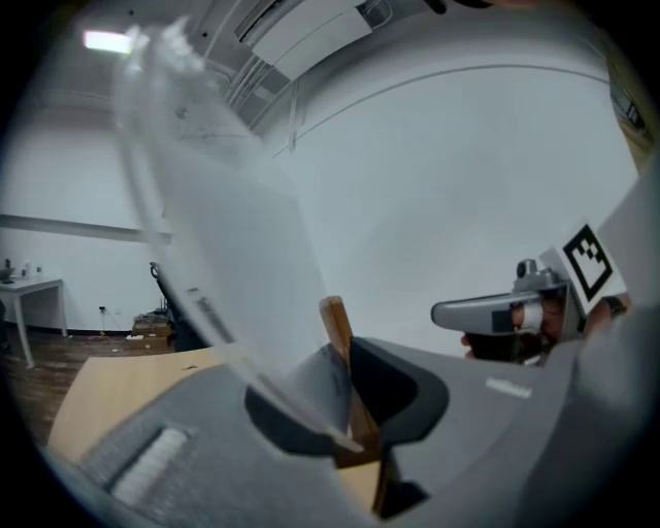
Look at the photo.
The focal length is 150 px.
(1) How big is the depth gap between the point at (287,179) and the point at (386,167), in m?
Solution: About 0.444 m
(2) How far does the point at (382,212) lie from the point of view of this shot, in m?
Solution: About 0.608 m
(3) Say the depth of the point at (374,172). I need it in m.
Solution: About 0.637 m
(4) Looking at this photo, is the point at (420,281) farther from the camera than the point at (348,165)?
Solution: No
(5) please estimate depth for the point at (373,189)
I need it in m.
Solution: About 0.635 m
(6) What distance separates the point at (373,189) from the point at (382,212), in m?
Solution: About 0.123 m
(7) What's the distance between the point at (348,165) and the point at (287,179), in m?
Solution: About 0.546 m
